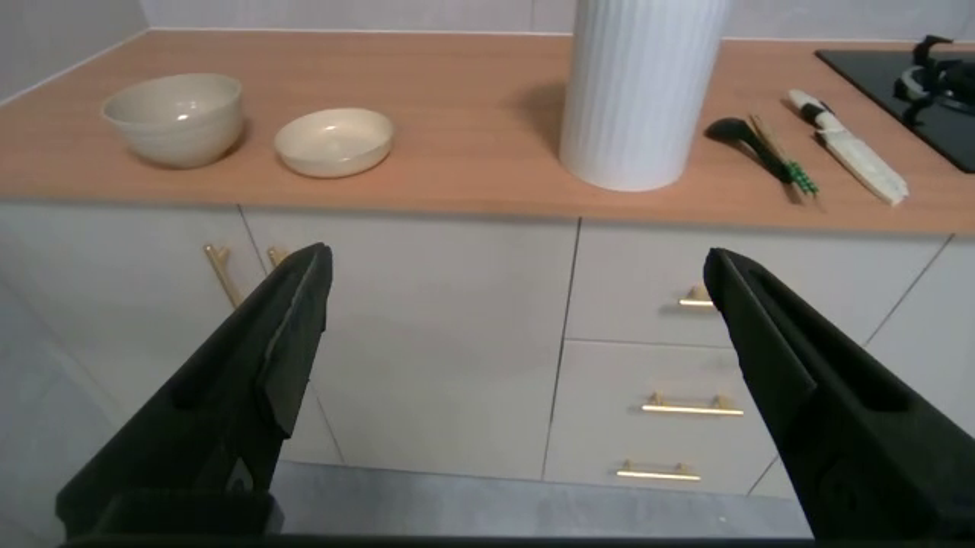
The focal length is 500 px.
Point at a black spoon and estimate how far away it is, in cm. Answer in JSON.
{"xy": [728, 130], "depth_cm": 60.3}
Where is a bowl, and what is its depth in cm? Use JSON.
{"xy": [188, 127], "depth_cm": 50.6}
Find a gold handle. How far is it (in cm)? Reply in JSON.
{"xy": [218, 253], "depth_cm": 59.6}
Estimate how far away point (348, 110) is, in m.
0.617
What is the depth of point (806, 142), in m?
0.622
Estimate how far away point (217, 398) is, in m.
0.088
